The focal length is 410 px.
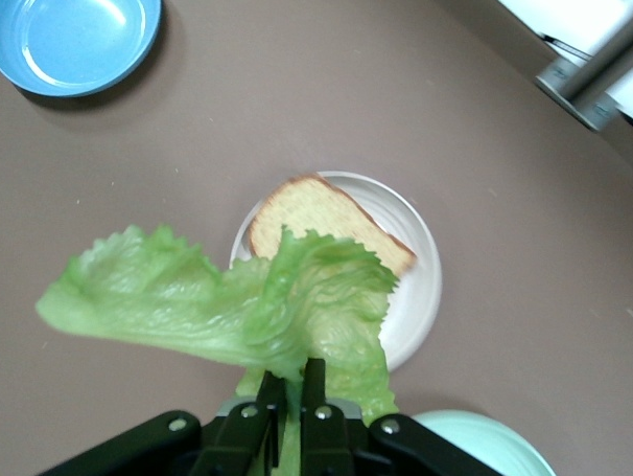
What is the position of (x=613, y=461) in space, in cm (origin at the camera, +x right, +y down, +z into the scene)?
(27.1, 20.4, 36.0)

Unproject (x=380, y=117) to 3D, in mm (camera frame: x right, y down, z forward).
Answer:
(69, -130, 434)

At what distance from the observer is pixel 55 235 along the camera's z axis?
43.1 cm

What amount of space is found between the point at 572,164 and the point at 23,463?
620 mm

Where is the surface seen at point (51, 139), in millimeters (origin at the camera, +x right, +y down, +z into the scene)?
(-295, -110, 453)

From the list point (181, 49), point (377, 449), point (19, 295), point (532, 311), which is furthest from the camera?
point (181, 49)

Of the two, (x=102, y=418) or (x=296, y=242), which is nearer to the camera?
(x=296, y=242)

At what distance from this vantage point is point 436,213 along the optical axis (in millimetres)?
411

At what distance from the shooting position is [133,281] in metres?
0.130

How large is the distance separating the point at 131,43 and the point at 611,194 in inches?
21.38

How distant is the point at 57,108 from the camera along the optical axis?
46.0 cm

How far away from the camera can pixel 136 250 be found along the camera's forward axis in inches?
5.20

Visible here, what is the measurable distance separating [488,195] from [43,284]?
0.470m

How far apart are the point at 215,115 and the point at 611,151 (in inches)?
16.71

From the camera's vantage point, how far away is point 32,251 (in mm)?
429

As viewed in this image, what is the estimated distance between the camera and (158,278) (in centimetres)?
13.0

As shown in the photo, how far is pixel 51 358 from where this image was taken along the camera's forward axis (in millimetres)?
407

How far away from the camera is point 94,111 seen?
0.456 meters

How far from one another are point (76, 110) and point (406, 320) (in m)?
0.427

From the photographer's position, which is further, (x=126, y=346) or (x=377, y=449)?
(x=126, y=346)

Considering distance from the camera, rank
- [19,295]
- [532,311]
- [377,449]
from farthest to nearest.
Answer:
[19,295] > [532,311] > [377,449]

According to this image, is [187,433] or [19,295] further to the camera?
[19,295]

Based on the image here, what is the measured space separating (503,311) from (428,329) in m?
0.084
